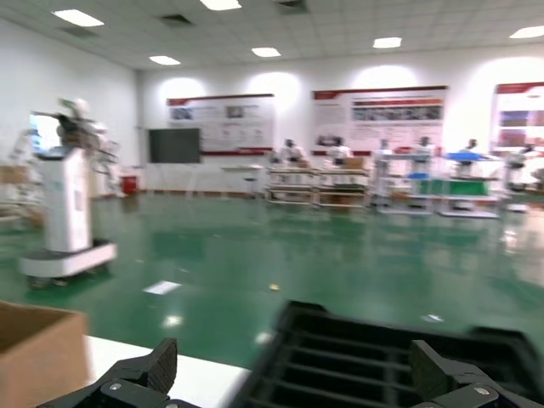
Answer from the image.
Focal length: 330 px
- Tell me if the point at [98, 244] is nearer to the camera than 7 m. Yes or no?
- Yes
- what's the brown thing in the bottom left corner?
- a cardboard box
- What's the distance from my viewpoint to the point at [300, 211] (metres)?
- Approx. 6.90 m
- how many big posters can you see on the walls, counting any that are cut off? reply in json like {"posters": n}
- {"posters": 3}
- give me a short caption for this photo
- A blurry view of a robotics workspace with a shiny green floor, workbenches along the back and posters on the wall.
